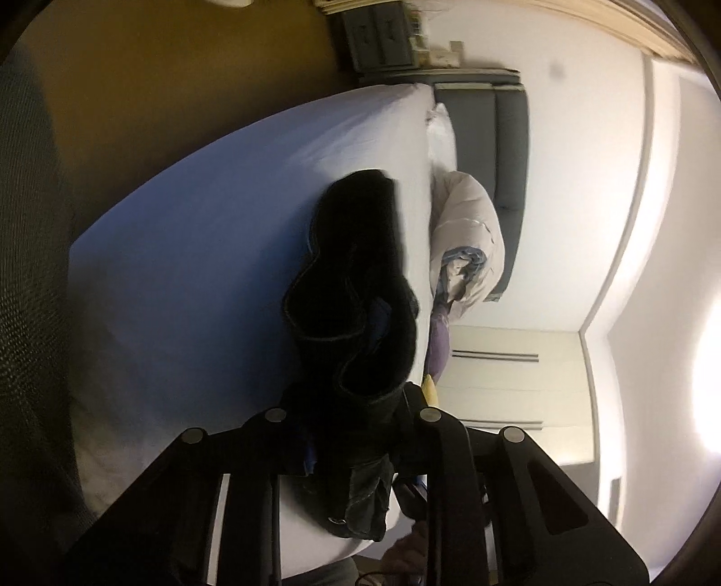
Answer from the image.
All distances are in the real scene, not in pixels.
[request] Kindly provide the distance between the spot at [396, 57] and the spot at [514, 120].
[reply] Taking depth into account, the spot at [396, 57] and the spot at [514, 120] are 3.9 feet apart.
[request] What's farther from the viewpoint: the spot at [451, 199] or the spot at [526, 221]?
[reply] Comparing how far the spot at [451, 199] and the spot at [526, 221] are from the camera, the farther is the spot at [526, 221].
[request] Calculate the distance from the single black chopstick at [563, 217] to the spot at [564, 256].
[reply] This photo doesn't show any single black chopstick.
